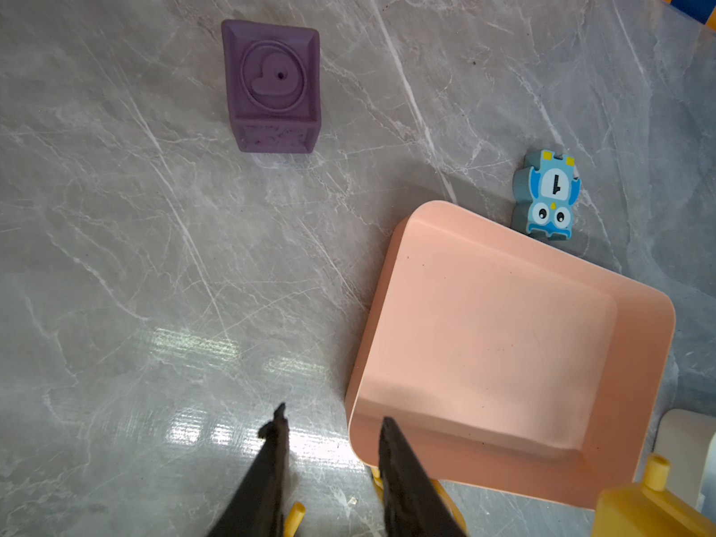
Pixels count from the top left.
depth from camera for the dark purple cube at column 273, row 84
Answer: about 17.5 centimetres
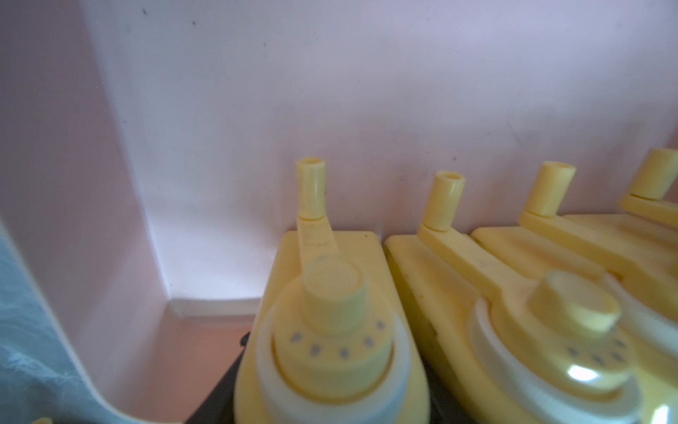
depth from camera for point column 339, row 159
Answer: about 10.4 centimetres
